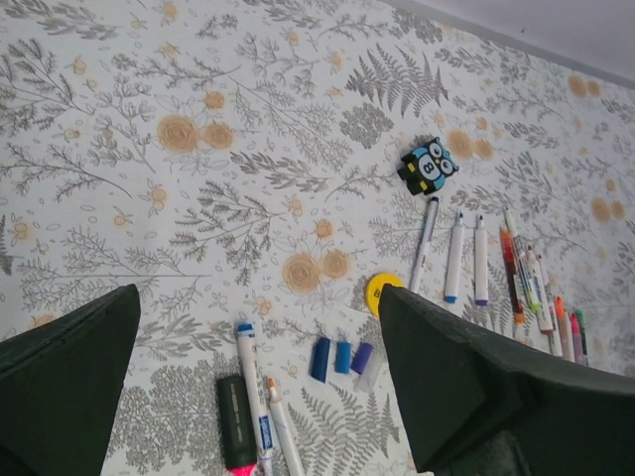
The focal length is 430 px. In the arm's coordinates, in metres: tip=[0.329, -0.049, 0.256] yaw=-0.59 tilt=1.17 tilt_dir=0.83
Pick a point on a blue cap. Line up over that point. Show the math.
Blue cap: at (322, 346)
Going straight down, the gripper lands at: (165, 334)
Gap right in the image ≈ 0.148 m
Gap up in the image ≈ -0.008 m
Image right, in the arm's axes = (cos(yaw), sin(yaw)) = (cos(-0.59), sin(-0.59)) = (0.831, -0.556)
Image up, in the arm's axes = (-sin(yaw), cos(yaw)) = (0.556, 0.831)
Move = gap right × image right + gap up × image up = 0.148 × (0.831, -0.556) + (-0.008) × (0.556, 0.831) = (0.119, -0.089) m
Target = tip + move = (0.329, -0.049) + (0.119, -0.089) = (0.448, -0.138) m
Distance to move = √(0.119² + (-0.089)²) = 0.149 m
Already lined up (within 0.02 m)? 0.149 ≥ 0.02, so no
